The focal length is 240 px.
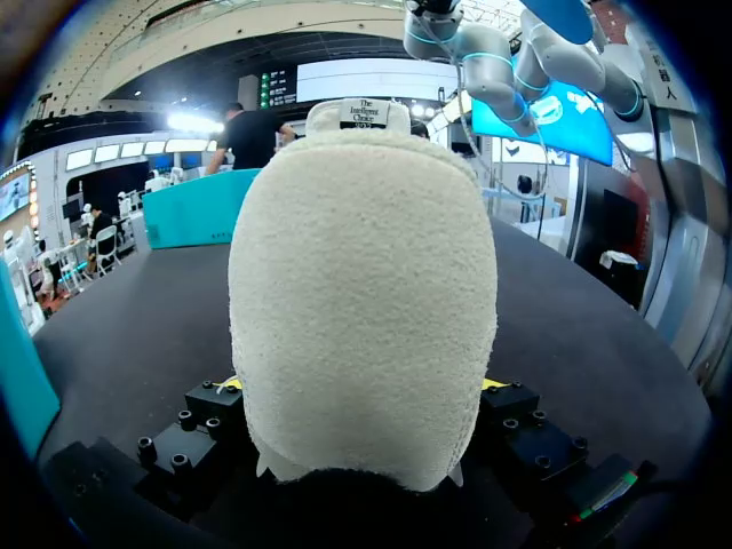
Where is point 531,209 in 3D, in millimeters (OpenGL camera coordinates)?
(2121, 891, -2440)

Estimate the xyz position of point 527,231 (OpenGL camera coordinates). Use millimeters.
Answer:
(1394, 413, -1688)

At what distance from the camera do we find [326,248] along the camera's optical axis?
0.043 meters

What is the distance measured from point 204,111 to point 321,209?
7.048 m

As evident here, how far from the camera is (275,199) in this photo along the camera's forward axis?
1.78 inches

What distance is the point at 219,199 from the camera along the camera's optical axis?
0.375 meters

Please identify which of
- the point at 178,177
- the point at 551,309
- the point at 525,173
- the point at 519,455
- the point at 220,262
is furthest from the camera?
the point at 178,177

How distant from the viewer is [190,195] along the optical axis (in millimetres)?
369

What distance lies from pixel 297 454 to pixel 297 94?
21.221 feet

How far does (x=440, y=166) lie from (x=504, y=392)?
7.6 centimetres

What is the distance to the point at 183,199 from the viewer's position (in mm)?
372

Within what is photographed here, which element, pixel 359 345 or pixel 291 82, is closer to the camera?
pixel 359 345

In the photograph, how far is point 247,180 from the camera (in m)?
0.409

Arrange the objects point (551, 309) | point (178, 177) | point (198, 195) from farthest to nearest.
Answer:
point (178, 177)
point (198, 195)
point (551, 309)

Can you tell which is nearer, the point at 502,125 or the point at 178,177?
the point at 502,125

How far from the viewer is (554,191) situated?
2.291m

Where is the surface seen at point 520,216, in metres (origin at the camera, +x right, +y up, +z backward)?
(2.218, 0.896, -2.814)

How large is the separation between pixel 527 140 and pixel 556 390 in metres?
1.623

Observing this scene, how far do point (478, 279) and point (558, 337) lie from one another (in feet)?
0.643

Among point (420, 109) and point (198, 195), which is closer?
point (198, 195)

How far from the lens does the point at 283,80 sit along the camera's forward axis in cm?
423.2

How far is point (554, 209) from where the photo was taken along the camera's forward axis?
1906 mm

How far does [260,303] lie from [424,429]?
0.044m
